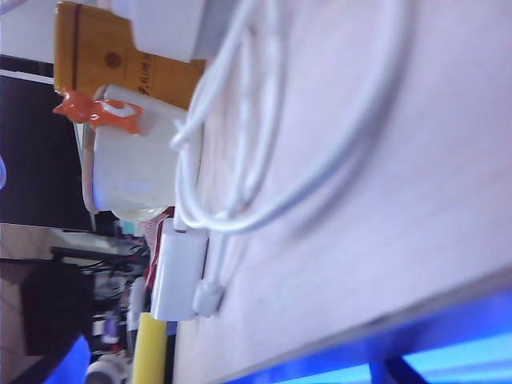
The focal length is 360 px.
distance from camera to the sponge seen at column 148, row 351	304 millimetres
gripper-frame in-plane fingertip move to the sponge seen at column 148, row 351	left: 87 millimetres / down: 191 millimetres
